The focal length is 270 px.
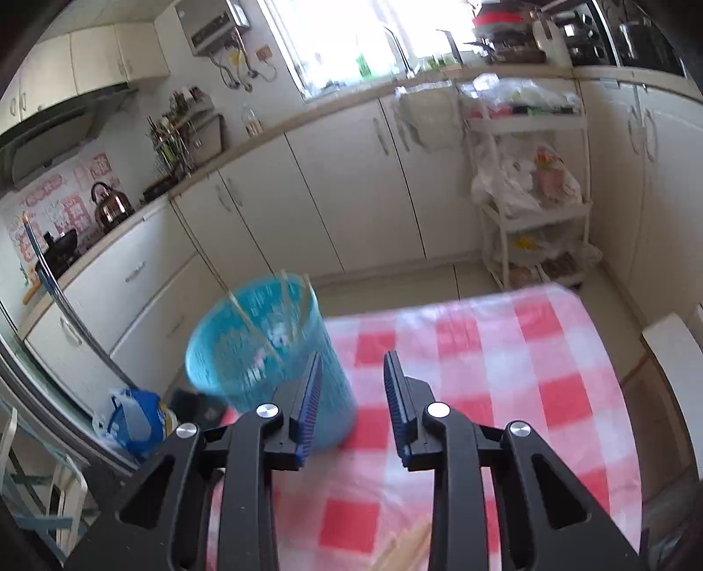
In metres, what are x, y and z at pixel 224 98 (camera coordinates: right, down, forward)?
(-0.786, -1.195, 1.186)

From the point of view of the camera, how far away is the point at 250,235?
1192 mm

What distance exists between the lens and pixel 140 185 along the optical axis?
130.0cm

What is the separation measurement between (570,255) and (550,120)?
0.489 m

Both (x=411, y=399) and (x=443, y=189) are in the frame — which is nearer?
(x=411, y=399)

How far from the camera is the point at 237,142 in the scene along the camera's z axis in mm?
1359

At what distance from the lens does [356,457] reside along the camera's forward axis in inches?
9.73

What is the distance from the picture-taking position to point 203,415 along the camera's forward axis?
87.2cm

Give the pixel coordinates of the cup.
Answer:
[259,351]

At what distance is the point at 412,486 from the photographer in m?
0.202

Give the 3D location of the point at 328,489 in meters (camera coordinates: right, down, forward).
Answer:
(-0.025, 0.200, 0.223)

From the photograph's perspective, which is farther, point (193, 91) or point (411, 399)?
point (193, 91)

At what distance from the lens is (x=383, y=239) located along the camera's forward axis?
1.085 meters

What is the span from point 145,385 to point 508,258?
4.916 feet

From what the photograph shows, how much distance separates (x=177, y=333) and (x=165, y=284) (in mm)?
245

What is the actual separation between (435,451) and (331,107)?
99.7 centimetres

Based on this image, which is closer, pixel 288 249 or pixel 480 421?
pixel 480 421

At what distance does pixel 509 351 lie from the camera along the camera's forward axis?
0.899 ft
